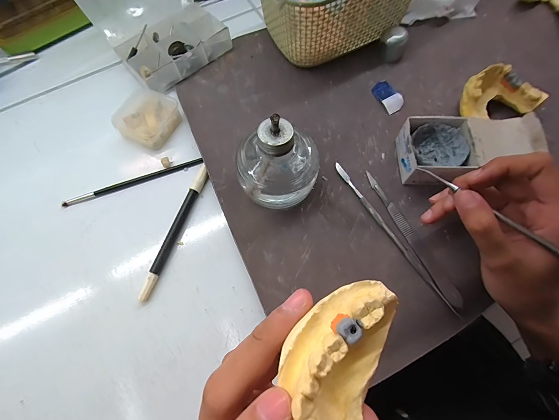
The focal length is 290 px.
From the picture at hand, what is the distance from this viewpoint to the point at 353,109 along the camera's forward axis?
316 millimetres

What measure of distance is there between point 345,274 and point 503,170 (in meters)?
0.139

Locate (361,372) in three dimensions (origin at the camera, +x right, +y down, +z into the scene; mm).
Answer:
(29, 57, 101)

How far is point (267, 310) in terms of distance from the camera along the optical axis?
241mm

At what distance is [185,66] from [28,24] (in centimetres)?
19.4

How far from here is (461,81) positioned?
0.319 metres

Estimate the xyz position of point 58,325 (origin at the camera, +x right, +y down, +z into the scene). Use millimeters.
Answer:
(-191, 100, 248)

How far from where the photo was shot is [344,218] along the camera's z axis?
0.896 feet

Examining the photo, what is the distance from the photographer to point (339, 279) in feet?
0.826

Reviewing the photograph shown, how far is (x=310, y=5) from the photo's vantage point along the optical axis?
0.260 meters

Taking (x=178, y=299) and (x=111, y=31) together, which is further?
(x=111, y=31)

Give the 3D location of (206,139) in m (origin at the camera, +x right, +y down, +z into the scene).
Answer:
(-0.076, -0.074, 0.298)

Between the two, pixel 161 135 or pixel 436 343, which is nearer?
pixel 436 343

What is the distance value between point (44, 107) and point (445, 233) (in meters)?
0.449

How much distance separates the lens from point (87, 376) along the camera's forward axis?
0.235 metres

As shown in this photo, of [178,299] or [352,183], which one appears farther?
[352,183]

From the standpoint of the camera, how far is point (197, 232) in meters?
0.275

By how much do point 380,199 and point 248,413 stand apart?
0.751 feet

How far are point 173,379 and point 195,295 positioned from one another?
0.066m

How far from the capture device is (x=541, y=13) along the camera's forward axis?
361mm

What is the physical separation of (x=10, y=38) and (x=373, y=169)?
43.8 centimetres
